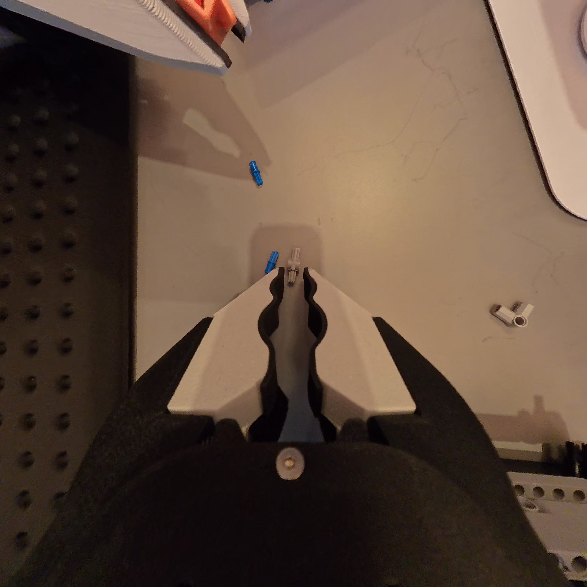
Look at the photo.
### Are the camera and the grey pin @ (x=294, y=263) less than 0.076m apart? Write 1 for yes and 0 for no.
0

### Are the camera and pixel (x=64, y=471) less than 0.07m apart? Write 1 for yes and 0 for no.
0

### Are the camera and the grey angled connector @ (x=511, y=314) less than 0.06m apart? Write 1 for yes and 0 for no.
0

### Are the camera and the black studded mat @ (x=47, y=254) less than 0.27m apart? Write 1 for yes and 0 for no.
1

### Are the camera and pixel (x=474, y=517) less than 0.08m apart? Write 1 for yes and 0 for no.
1

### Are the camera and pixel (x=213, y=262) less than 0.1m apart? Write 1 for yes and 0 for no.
0

